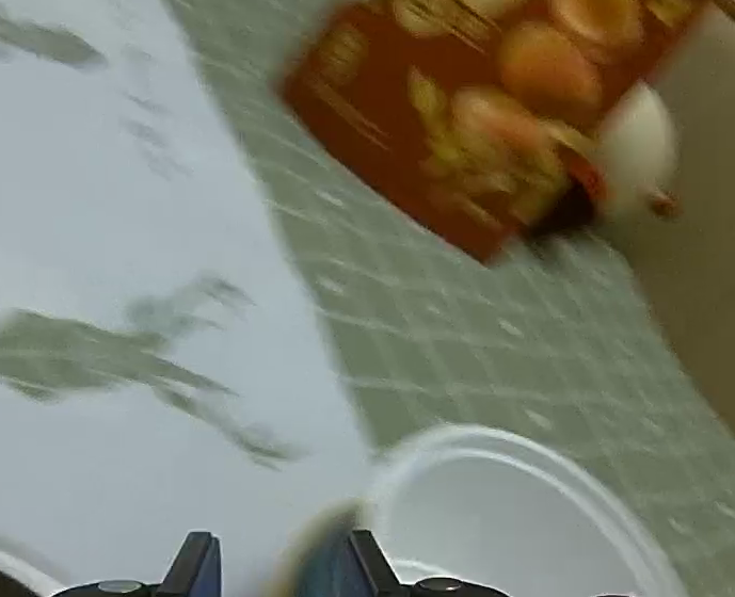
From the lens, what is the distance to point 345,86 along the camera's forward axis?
0.666 m

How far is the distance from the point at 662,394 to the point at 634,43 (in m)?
0.339

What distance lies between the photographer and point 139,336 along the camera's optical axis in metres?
0.373

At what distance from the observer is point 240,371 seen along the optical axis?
402 millimetres

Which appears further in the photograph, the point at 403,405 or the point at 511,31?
the point at 511,31

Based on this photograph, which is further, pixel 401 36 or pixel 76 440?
pixel 401 36

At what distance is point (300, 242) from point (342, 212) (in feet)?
0.268

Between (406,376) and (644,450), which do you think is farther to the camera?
(644,450)

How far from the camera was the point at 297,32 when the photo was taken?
0.848 m

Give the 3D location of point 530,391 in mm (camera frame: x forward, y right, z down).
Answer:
(583, 122, 68)

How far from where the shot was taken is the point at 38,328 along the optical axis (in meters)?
0.338

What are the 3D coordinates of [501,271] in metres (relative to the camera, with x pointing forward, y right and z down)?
(0.710, 0.121, -0.025)

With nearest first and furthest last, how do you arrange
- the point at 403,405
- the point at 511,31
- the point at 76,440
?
the point at 76,440 → the point at 403,405 → the point at 511,31

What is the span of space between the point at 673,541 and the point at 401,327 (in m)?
0.276

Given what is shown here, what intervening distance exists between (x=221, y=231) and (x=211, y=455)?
17.1 centimetres

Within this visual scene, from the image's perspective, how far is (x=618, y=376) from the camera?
2.336 ft

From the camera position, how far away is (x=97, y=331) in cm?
36.0

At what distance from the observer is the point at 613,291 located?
860 mm

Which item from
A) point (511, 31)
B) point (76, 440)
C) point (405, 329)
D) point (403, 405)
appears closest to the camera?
point (76, 440)

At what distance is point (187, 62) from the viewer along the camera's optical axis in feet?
2.049

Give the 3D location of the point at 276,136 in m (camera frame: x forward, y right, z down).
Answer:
(0.624, -0.070, -0.129)

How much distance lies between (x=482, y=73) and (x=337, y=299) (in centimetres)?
25.8

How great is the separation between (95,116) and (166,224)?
0.104 m
